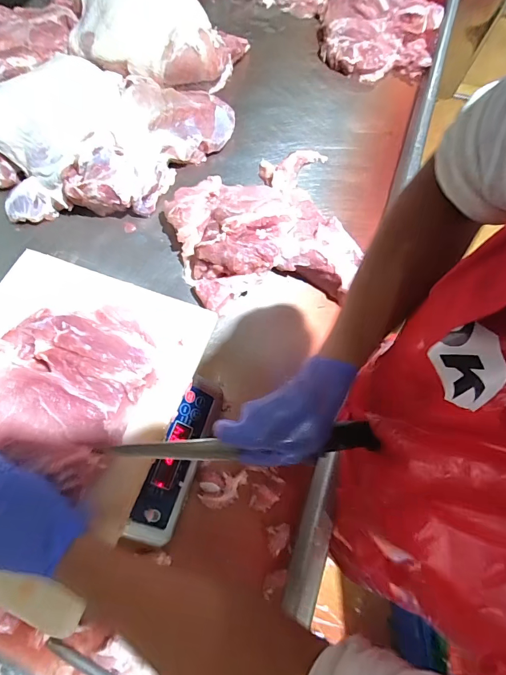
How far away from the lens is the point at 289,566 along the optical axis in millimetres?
498

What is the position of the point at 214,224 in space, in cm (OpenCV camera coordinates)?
(-7.2, -20.6, 65.6)

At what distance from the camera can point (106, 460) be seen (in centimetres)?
37.7

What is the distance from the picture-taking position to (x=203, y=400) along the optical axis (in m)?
0.54

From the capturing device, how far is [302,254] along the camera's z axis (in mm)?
650

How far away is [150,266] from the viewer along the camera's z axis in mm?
669

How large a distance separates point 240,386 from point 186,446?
0.23 metres

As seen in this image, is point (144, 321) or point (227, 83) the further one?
point (227, 83)

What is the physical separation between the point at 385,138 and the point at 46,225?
779 millimetres

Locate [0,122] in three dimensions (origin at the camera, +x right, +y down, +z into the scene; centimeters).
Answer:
(-48.6, -41.4, 66.1)

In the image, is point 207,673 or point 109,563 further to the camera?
point 109,563

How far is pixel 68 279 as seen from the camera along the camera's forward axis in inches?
18.80

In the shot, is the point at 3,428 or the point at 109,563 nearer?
the point at 109,563

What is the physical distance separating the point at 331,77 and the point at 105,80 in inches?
22.29

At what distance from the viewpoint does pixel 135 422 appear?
41.4 cm

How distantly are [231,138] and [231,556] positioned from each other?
87.2 centimetres

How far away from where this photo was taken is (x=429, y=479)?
25.3cm

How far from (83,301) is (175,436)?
0.22 meters

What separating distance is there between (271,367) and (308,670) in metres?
0.40

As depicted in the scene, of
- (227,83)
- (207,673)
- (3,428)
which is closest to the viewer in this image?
(207,673)

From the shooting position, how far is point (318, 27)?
1031 millimetres

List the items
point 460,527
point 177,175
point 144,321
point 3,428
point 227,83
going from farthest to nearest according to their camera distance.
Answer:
point 227,83 → point 177,175 → point 144,321 → point 3,428 → point 460,527

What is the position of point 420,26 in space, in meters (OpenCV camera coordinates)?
(0.457, -0.853, 1.004)
